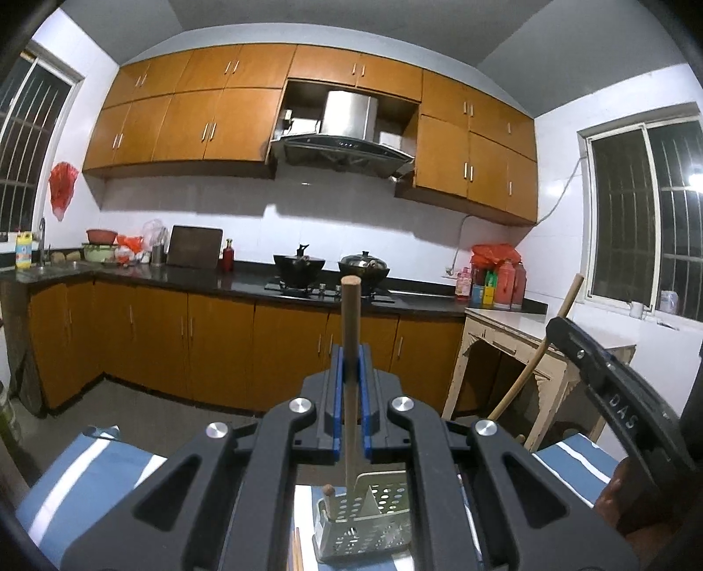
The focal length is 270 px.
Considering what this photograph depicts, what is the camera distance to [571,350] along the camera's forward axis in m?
0.119

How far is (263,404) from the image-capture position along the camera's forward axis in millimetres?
1395

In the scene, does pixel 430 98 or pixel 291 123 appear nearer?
pixel 430 98

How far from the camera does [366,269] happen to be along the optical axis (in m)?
1.565

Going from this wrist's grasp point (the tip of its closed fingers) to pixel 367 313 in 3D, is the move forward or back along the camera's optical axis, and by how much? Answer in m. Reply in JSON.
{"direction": "forward", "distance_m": 1.276}

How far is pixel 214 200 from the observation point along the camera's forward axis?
67.78 inches

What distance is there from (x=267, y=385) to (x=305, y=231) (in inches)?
41.69

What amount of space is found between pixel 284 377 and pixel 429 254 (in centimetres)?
137.8

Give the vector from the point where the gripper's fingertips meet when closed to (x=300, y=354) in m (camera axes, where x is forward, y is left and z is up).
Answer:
(1.251, 0.265, -0.326)

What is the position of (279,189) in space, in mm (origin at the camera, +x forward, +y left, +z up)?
(1790, 510, 687)

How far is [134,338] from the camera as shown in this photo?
1210mm

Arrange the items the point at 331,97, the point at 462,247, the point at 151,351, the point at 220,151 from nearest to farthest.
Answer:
the point at 151,351, the point at 220,151, the point at 331,97, the point at 462,247

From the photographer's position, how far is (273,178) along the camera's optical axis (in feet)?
5.756

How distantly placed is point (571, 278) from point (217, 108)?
2600mm

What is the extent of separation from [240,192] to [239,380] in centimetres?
127.4

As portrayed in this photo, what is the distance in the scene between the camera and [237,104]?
1.311 meters

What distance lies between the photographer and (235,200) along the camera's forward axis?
1.749 metres

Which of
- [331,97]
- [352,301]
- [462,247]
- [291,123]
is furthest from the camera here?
[462,247]

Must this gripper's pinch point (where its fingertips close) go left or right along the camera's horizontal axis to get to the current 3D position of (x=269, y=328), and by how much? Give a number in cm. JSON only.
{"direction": "left", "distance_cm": 41.6}

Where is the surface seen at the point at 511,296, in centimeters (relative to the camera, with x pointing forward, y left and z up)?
(176.1, -119.4, -7.6)

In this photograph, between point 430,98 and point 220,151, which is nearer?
point 220,151

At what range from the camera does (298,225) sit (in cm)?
184.1

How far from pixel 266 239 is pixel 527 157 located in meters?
2.165

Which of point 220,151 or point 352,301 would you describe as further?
point 220,151

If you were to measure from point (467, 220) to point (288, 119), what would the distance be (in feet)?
5.249

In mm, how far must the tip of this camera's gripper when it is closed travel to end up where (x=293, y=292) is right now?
1316

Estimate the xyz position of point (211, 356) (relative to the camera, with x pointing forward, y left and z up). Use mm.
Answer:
(1304, 761, -383)
